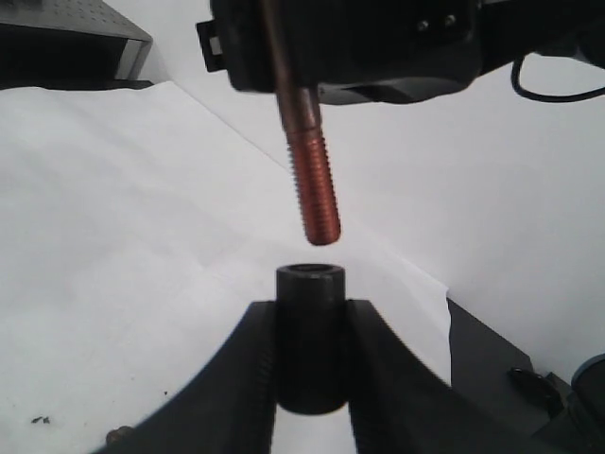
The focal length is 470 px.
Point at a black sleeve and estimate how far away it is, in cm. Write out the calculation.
Position in the image: (309, 285)
Opposite edges: (311, 264), (311, 413)
Size in the image = 413 - 264 = 149 px
Actual size ≈ 3.4 cm
Distance = focal length * actual size / size in the image = 470 * 3.4 / 149 = 10.7 cm
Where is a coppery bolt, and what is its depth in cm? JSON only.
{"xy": [311, 180], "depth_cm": 10.8}
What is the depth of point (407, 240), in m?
0.76
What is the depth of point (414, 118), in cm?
70.4
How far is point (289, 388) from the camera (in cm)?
10.7
